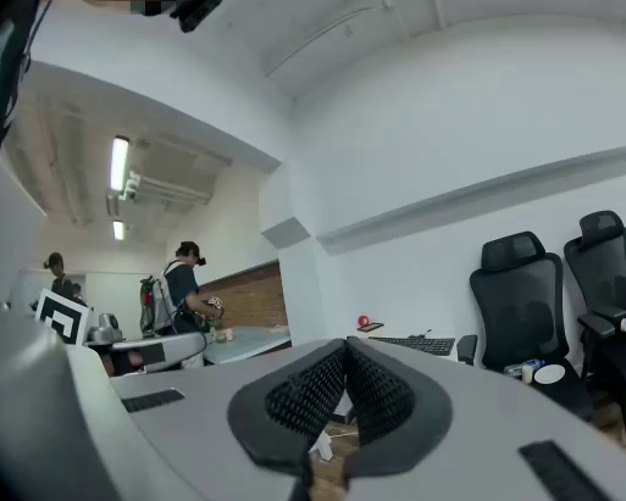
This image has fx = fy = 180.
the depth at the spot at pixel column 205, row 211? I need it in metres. About 3.38 metres.
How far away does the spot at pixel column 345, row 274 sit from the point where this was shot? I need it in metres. Depth: 1.46 metres.
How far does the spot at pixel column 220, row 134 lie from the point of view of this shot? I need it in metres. It's about 1.21 metres away.
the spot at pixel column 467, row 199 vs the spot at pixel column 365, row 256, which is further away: The spot at pixel column 365, row 256, by depth.
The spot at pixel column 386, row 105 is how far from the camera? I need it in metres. Roughly 1.14 metres from the viewpoint.
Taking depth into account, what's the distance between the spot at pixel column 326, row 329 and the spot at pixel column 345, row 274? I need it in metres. My estimate is 0.45 metres.
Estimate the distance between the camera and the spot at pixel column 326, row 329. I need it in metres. It's roughly 1.31 metres from the lens.
